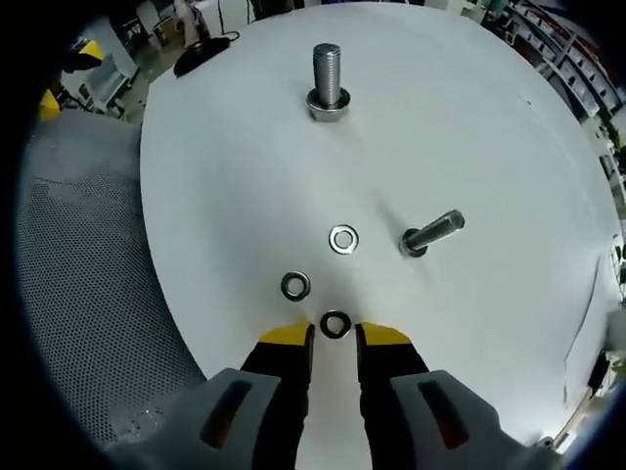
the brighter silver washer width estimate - 0.8 inches
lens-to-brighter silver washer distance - 5.2 inches
